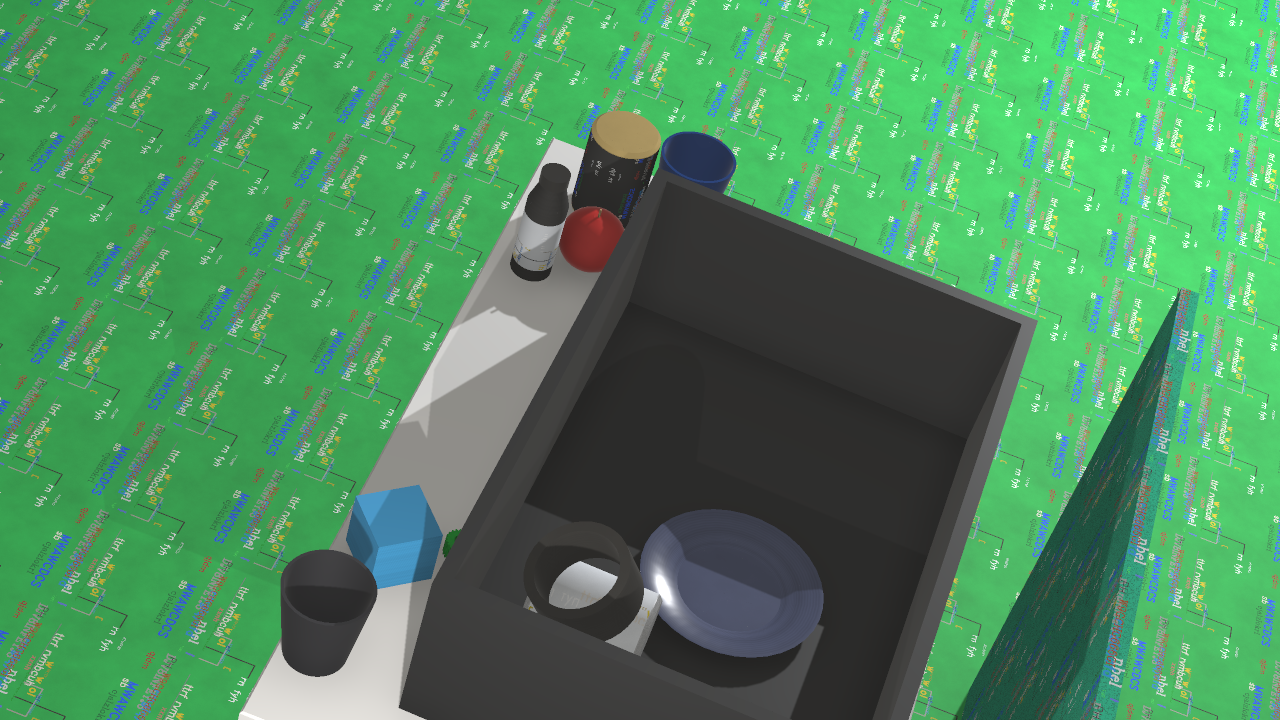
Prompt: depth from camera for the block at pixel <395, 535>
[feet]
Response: 7.2ft

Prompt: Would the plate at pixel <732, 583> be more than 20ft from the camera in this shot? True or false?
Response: false

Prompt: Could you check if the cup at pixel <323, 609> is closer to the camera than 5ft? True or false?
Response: false

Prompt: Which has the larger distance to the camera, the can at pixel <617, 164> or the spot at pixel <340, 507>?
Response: the spot at pixel <340, 507>

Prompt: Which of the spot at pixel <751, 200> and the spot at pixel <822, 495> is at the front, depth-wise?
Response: the spot at pixel <822, 495>

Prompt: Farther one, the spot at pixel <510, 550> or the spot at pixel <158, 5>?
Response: the spot at pixel <158, 5>

